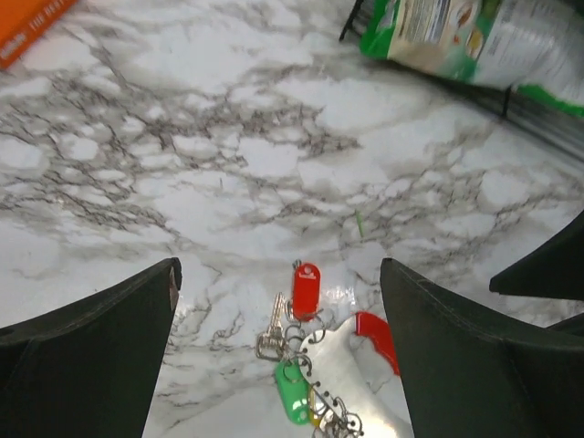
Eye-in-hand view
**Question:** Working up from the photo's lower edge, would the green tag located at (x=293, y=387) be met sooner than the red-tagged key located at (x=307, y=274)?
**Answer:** yes

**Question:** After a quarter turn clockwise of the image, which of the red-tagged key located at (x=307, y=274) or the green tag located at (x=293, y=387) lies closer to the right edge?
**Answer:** the red-tagged key

